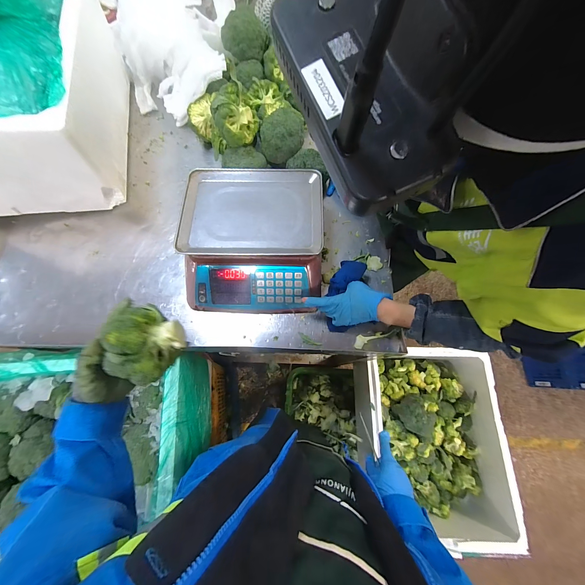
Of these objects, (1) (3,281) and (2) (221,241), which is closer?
(2) (221,241)

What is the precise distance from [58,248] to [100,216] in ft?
0.434

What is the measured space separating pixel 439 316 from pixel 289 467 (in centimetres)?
35.0

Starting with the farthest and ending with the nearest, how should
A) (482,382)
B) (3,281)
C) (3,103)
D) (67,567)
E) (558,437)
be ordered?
(558,437), (482,382), (3,281), (3,103), (67,567)

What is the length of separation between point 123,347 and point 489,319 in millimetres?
521

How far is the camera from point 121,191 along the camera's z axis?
0.691m

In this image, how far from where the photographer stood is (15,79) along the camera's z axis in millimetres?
479

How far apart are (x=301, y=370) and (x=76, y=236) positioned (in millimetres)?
882

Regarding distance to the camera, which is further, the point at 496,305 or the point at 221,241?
the point at 221,241

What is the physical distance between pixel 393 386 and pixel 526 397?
0.903m

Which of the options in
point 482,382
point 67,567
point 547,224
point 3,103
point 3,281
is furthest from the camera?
point 482,382

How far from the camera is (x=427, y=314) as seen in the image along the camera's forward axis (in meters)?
0.460

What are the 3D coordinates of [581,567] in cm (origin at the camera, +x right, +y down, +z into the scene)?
(120.2, 114.4, 103.4)

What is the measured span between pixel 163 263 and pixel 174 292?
0.087 meters

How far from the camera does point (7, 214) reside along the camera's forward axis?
642 mm

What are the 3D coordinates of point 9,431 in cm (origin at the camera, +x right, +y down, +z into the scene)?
(-65.4, 32.0, 57.4)

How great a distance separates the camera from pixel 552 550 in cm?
107.3

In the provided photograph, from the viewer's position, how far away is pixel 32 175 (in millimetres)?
582

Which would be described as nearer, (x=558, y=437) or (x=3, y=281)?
(x=3, y=281)

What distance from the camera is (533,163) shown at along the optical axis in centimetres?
23.7

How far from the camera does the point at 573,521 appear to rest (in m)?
1.094

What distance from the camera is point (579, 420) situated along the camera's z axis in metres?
1.188

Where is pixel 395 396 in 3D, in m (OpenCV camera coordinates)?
(0.380, 0.384, 0.914)
